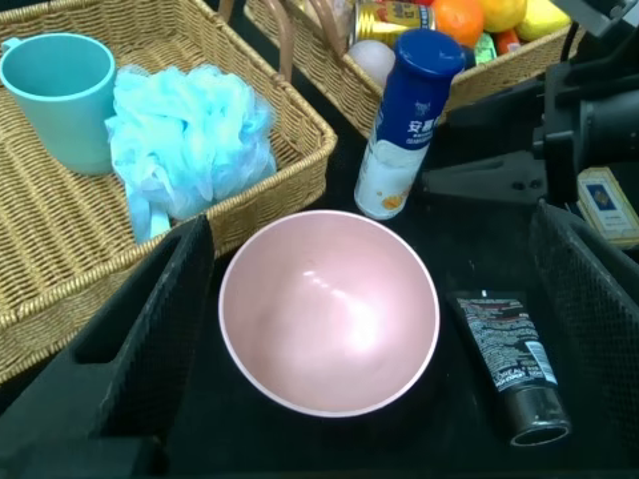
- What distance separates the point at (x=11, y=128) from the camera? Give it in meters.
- Roughly 0.41m.
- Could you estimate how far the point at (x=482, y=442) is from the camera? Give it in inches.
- Roughly 13in.
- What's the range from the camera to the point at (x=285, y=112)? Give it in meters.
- Roughly 0.41m.
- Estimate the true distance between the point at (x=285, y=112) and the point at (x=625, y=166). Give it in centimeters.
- Roughly 41cm.
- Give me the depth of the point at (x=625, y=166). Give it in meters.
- Roughly 0.49m.
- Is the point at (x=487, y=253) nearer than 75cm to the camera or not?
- Yep.
